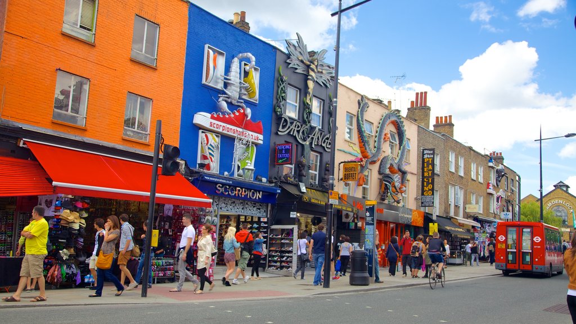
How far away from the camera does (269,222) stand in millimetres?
20375

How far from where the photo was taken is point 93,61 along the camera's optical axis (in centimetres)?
1496

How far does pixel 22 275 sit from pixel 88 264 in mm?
3475

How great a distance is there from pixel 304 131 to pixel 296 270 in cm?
688

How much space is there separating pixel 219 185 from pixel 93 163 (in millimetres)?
5163

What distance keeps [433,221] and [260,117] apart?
56.1ft

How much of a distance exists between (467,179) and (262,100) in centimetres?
2497

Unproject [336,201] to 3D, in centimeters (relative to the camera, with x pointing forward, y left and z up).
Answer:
(1510, -145, -116)

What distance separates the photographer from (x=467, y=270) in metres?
26.9

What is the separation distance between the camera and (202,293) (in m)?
12.3

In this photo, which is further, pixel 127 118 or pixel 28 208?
pixel 127 118

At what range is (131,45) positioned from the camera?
16062 mm

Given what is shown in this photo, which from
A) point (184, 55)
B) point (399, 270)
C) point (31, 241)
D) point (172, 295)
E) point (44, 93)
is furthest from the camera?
point (399, 270)

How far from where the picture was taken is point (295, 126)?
2184cm

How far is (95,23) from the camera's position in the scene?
15.1m

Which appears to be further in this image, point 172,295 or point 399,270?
point 399,270

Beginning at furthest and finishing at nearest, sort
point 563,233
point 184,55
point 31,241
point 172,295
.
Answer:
1. point 563,233
2. point 184,55
3. point 172,295
4. point 31,241

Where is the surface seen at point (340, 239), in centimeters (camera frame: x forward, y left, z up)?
(2091, -217, -321)

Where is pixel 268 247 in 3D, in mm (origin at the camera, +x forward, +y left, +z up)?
(19719, 755, -3316)

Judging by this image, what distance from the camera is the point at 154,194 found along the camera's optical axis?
10.9m

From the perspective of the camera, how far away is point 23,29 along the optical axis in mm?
13258

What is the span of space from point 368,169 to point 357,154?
5.10ft

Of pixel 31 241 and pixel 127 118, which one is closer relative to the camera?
pixel 31 241
